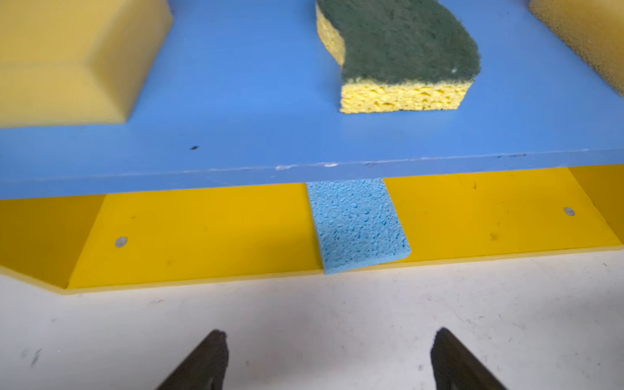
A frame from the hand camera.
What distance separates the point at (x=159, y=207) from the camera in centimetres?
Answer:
Depth: 26.5 centimeters.
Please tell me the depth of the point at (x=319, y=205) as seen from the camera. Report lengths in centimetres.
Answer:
It's about 24.5 centimeters away.
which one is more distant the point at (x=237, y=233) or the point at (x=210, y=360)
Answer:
The point at (x=237, y=233) lies farther out.
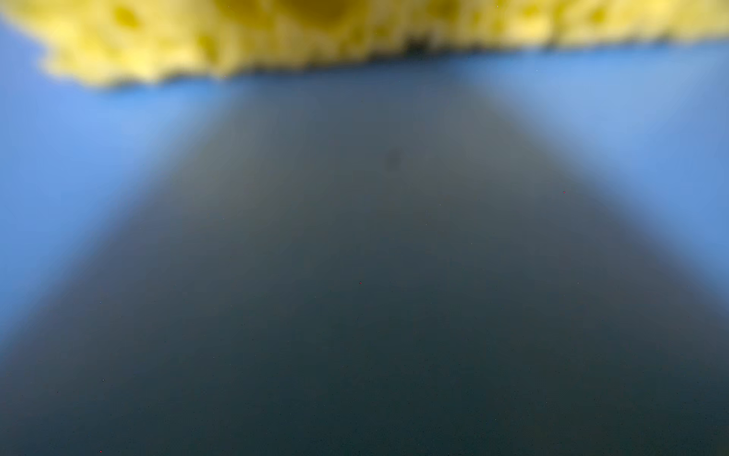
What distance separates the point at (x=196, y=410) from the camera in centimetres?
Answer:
Depth: 4.5 centimeters.
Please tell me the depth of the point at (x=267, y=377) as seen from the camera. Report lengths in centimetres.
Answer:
It's about 4.7 centimeters away.
